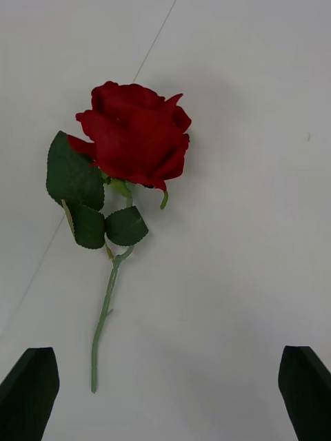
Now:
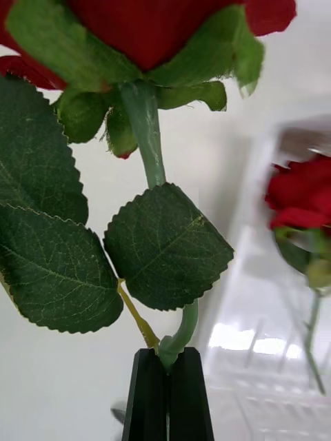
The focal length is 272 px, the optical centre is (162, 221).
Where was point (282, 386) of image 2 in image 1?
out of view
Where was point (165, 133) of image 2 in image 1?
out of view
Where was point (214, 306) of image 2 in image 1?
out of view
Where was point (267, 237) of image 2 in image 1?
out of view
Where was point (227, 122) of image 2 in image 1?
out of view
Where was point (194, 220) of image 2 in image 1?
moved
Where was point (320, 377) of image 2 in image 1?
out of view
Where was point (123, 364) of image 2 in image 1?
out of view
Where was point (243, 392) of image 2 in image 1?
out of view
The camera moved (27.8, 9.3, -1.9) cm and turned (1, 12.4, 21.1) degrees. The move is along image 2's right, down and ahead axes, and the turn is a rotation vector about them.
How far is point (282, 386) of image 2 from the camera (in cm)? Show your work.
In image 1: out of view, so can't triangulate
Depth by eye: about 35.7 cm
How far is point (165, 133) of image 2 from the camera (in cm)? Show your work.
In image 1: out of view, so can't triangulate
Depth by eye: about 28.1 cm
